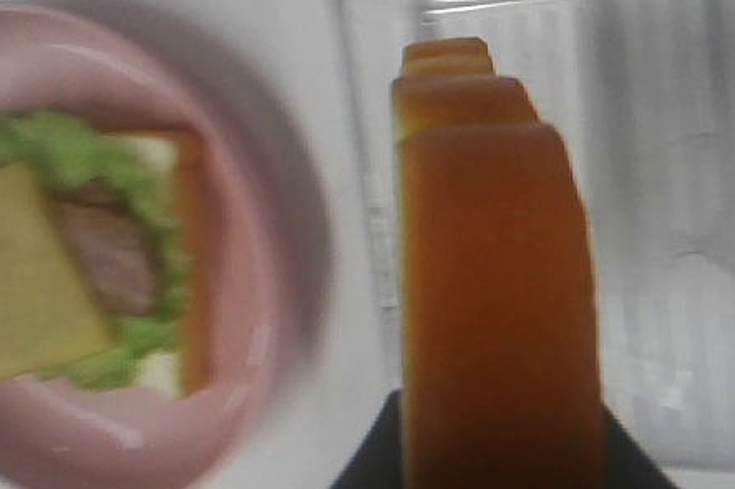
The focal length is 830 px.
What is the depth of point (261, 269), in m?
0.302
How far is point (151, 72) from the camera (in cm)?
32.1
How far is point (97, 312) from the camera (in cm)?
32.4
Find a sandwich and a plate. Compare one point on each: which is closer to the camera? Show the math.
Sandwich: pixel (73, 219), depth ≈ 31.6 cm
Plate: pixel (130, 450), depth ≈ 36.1 cm
Comparison: 31.6 < 36.1
Closer: sandwich
